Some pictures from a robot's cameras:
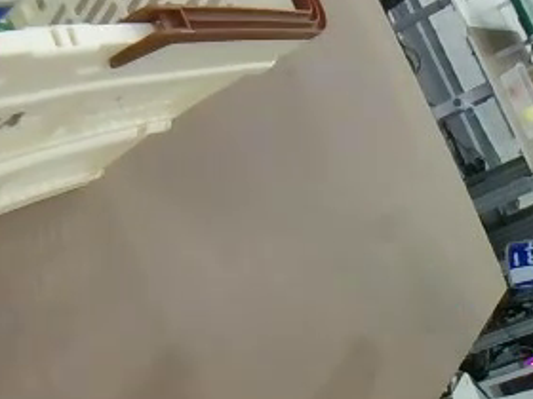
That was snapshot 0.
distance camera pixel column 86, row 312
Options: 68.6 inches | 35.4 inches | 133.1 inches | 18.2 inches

18.2 inches

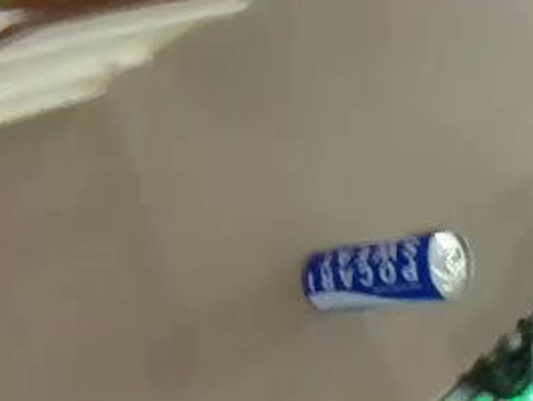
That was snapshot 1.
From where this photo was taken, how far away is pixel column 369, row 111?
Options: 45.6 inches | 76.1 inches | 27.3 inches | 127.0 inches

27.3 inches

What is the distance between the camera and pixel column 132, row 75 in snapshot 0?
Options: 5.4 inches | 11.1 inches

11.1 inches

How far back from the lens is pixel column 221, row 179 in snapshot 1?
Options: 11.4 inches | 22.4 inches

22.4 inches

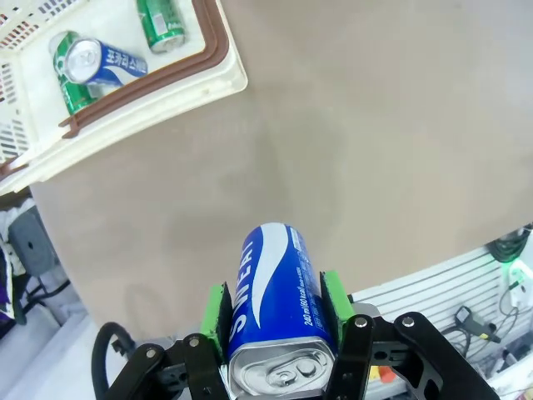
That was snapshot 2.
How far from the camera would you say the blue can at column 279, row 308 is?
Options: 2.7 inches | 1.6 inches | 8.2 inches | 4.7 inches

4.7 inches

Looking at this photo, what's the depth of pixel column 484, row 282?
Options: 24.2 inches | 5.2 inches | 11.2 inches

24.2 inches

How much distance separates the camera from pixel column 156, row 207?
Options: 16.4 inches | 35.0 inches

16.4 inches

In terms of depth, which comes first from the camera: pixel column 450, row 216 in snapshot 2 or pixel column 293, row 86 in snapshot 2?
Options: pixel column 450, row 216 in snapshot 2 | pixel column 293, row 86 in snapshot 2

pixel column 293, row 86 in snapshot 2

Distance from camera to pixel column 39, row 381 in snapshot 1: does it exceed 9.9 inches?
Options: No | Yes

Yes

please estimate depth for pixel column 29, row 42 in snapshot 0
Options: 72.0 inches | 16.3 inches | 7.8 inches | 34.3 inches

7.8 inches

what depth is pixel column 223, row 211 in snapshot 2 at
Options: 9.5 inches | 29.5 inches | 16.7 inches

16.7 inches

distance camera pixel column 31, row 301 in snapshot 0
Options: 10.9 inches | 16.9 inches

16.9 inches

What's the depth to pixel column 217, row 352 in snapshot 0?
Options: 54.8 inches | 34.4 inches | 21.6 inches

21.6 inches

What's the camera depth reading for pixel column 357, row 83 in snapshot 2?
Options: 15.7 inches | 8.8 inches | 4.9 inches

15.7 inches

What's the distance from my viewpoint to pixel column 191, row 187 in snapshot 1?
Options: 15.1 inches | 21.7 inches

21.7 inches

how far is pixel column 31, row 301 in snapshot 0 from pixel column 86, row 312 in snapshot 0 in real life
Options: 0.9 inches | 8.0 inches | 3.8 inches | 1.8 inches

1.8 inches

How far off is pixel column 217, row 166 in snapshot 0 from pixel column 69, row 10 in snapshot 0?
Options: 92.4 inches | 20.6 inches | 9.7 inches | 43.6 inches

9.7 inches

